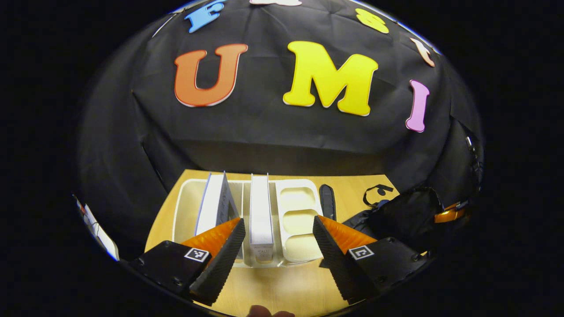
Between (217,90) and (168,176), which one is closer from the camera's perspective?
(217,90)

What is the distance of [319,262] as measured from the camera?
0.29 m

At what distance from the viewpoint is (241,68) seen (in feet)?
1.22

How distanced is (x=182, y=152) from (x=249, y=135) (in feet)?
1.16

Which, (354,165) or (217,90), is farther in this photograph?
(354,165)

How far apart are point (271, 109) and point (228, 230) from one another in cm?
44.9

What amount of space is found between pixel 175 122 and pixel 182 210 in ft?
1.40

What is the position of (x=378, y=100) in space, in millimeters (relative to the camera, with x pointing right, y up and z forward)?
(394, 280, 420)

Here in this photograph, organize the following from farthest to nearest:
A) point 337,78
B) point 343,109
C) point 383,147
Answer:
point 383,147, point 343,109, point 337,78

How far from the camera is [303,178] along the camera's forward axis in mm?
645

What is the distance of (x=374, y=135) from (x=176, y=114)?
2.763 ft

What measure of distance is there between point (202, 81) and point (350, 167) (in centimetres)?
77.2

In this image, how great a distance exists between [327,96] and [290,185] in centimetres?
36.9

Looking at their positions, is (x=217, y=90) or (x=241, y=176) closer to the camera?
(x=217, y=90)

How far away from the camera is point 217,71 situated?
1.204 feet

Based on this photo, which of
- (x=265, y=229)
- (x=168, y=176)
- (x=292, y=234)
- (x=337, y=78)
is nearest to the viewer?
(x=265, y=229)

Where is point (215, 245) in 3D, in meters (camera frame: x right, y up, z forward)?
(-0.052, -0.076, 0.084)

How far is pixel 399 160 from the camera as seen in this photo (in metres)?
0.60

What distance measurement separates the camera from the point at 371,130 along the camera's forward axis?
502 millimetres

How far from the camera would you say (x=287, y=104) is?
453mm

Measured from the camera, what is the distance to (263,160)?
0.59m

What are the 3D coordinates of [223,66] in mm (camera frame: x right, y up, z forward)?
(-200, 378, 358)

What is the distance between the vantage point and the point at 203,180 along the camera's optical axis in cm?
32.2
